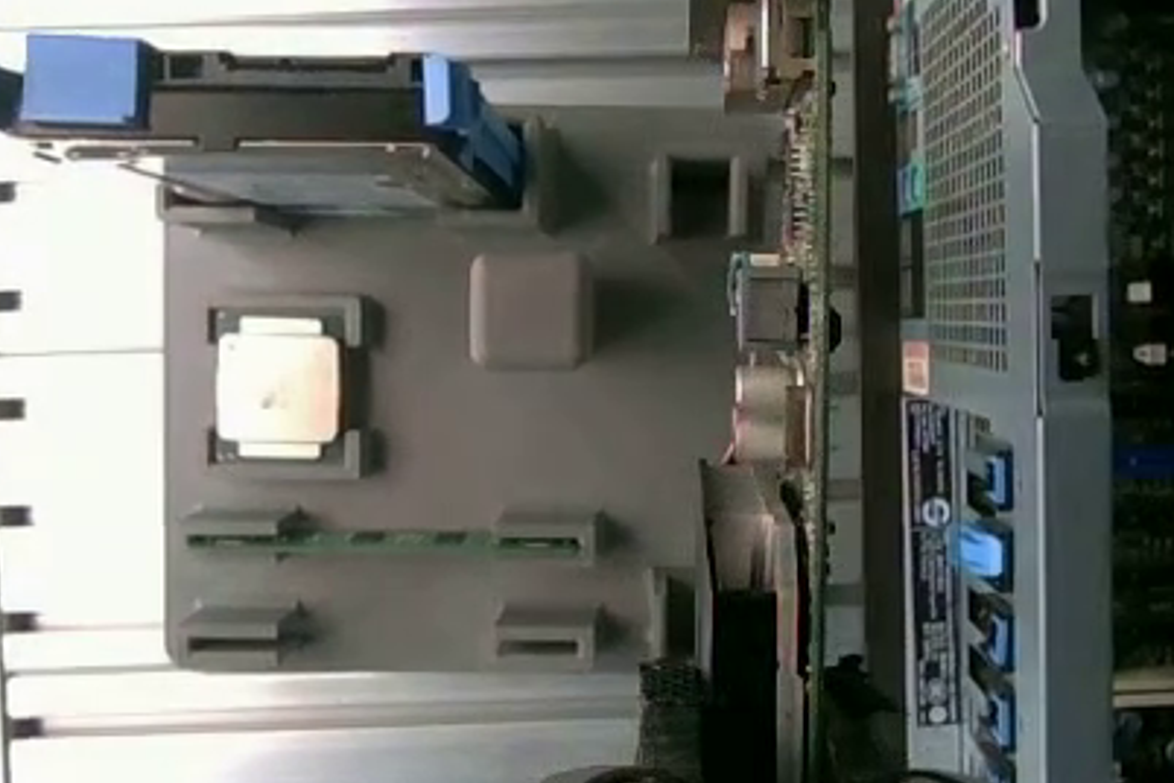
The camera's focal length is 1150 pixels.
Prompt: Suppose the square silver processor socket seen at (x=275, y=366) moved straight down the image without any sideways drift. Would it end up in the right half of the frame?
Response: No

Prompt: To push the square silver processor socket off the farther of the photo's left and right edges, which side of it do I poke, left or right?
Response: Left

